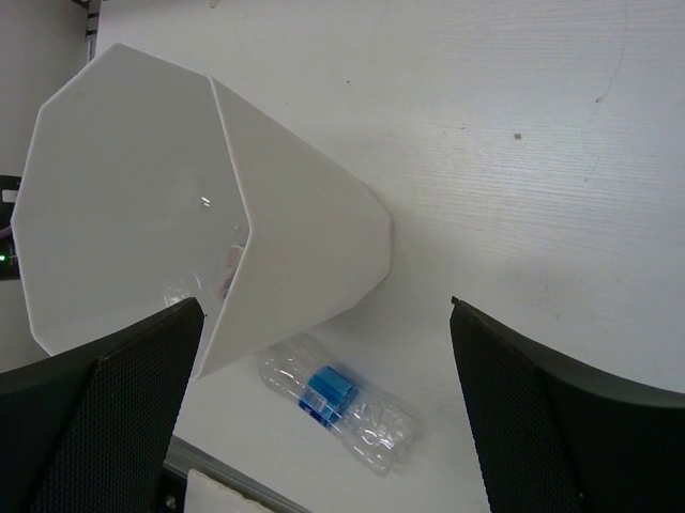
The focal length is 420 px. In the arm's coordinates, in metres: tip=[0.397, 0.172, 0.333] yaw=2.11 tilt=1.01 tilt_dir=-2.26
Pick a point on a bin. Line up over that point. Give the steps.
Bin: pixel (310, 246)
Going straight down, the gripper lands at: (479, 289)
Error right in the image ≈ -0.070 m
Error up in the image ≈ 0.031 m
Image right, in the arm's axes = (cos(yaw), sin(yaw)) = (cos(2.11), sin(2.11)) = (-0.513, 0.858)
Image up, in the arm's axes = (-sin(yaw), cos(yaw)) = (-0.858, -0.513)
Move = error right · image right + error up · image up = -0.070 · (-0.513, 0.858) + 0.031 · (-0.858, -0.513) = (0.009, -0.076) m
New position = tip + move = (0.397, 0.172) + (0.009, -0.076) = (0.406, 0.096) m
Length of the move = √(0.009² + (-0.076)²) = 0.077 m
Lined up already (within 0.02 m)? 0.077 ≥ 0.02, so no
